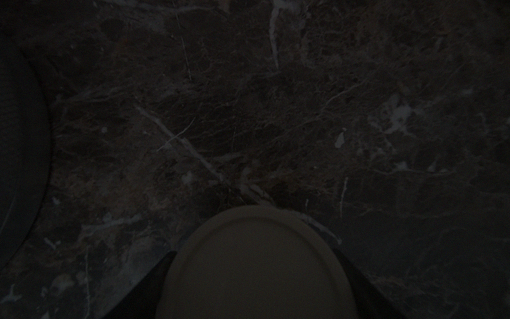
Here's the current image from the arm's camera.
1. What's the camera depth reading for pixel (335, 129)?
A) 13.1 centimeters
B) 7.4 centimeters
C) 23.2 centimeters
A
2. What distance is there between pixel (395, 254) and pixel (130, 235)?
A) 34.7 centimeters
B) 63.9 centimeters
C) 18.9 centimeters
C
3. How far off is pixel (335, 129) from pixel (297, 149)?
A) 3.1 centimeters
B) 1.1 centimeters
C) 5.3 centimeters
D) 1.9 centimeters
A
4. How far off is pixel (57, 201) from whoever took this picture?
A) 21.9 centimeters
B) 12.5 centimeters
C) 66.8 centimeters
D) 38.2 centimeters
B
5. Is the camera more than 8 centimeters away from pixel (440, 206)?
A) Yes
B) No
A
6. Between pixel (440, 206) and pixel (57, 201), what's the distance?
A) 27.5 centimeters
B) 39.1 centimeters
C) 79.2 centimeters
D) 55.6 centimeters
A
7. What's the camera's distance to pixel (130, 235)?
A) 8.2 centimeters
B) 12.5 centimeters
B
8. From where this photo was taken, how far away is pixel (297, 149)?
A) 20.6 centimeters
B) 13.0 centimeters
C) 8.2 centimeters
B
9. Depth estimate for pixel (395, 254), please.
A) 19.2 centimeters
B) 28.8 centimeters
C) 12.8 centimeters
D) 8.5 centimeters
C
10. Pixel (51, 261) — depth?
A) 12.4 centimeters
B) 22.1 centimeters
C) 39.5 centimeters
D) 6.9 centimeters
A
